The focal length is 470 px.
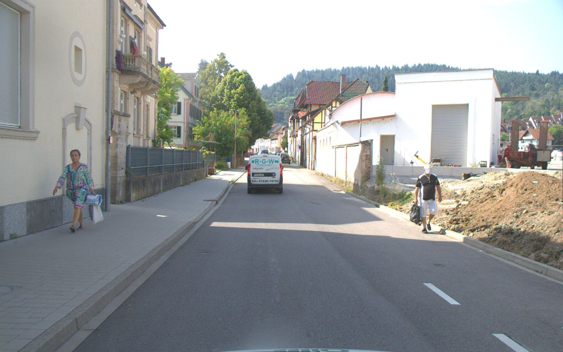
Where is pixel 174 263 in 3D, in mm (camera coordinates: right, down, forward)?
(-1837, 1415, 7769)

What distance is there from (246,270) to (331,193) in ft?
58.7

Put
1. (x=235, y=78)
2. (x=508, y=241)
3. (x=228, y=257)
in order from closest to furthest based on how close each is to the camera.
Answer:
(x=228, y=257) < (x=508, y=241) < (x=235, y=78)

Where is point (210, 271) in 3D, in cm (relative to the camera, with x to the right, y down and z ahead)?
(-115, 143, 721)

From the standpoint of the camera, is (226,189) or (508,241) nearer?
(508,241)

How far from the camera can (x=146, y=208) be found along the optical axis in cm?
1491

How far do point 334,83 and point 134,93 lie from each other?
41.0 meters

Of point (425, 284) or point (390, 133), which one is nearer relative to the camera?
point (425, 284)

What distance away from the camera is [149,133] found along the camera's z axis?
31702 mm

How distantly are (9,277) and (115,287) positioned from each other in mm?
1422

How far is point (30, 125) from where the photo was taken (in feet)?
30.1

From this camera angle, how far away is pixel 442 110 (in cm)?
3141

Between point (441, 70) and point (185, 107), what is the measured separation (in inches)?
1709

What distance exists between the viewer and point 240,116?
6524cm

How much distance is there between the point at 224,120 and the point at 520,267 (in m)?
49.9

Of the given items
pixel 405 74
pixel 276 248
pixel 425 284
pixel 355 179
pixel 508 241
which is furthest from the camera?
pixel 405 74

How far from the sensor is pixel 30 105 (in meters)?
9.17

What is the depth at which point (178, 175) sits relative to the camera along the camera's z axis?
23914 millimetres

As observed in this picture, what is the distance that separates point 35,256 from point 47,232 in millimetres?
2429

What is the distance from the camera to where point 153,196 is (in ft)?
62.1

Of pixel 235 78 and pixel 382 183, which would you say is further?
pixel 235 78

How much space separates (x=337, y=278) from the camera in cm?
675

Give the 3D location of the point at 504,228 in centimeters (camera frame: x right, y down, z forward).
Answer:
(496, 120, 1076)
